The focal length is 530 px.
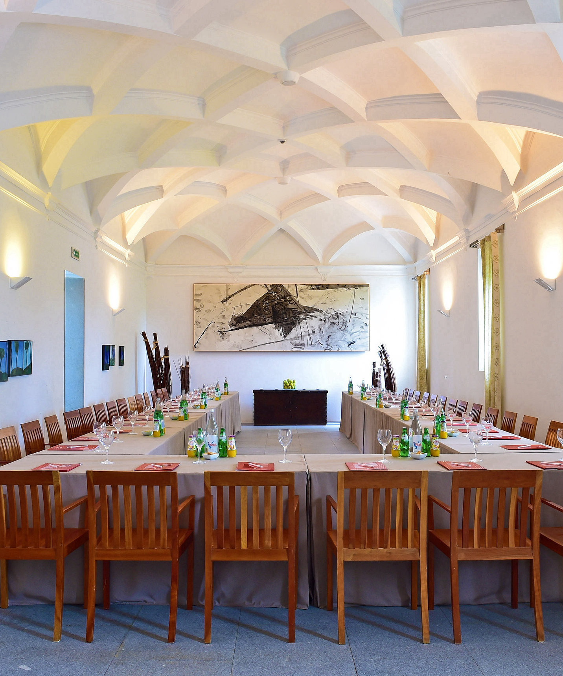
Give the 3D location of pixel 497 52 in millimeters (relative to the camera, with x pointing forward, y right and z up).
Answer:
(5312, 2183, 2891)

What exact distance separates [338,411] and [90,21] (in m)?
10.5

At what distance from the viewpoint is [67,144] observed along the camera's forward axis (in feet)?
23.0

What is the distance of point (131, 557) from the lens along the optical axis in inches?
119

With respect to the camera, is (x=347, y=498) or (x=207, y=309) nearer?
(x=347, y=498)

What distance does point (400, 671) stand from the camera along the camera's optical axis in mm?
2676

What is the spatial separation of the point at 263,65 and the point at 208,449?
3873mm

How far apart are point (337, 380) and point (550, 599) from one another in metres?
10.0

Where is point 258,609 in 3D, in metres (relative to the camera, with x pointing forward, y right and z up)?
(3.37, -0.15, -1.74)

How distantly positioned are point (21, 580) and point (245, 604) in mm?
1476

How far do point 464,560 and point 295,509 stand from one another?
104cm

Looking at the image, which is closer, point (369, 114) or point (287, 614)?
point (287, 614)

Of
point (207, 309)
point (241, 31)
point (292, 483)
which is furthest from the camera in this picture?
point (207, 309)

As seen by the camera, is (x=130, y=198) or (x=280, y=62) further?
(x=130, y=198)

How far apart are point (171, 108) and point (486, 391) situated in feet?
20.6

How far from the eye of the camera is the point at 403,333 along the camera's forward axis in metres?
13.5

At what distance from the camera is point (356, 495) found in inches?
140

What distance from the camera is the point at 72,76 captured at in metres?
5.55

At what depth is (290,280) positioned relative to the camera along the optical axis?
13.6m

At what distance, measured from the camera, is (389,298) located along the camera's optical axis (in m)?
13.6

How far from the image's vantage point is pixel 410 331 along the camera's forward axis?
44.4 ft

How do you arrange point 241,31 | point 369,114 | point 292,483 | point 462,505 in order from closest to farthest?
point 292,483, point 462,505, point 241,31, point 369,114

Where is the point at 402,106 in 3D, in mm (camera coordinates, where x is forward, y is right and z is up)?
(6258, 1434, 2754)
